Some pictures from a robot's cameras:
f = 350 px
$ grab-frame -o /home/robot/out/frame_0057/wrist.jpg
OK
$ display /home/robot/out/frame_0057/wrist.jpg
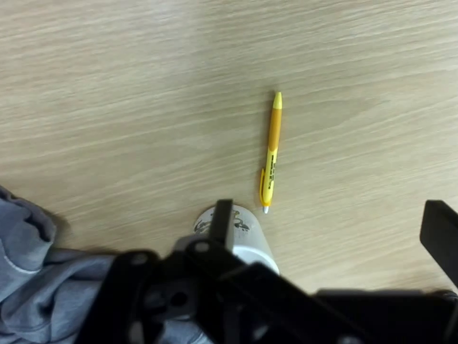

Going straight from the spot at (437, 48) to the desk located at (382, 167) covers 5.2in.
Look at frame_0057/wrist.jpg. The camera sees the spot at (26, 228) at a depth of 14.2in.
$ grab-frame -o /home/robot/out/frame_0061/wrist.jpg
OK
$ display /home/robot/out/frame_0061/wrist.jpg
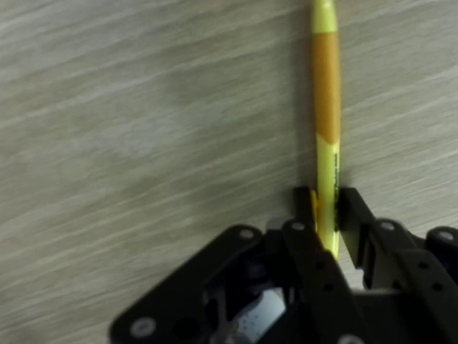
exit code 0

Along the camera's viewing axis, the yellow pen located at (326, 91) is 5.4in out.
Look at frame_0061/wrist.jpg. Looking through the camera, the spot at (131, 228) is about 6.7in away.
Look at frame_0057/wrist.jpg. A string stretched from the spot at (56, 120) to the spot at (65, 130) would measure 0.4in.
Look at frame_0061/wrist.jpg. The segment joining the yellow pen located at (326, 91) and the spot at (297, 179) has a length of 1.7in.
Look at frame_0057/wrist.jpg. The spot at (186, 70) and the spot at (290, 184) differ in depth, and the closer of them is the spot at (186, 70).
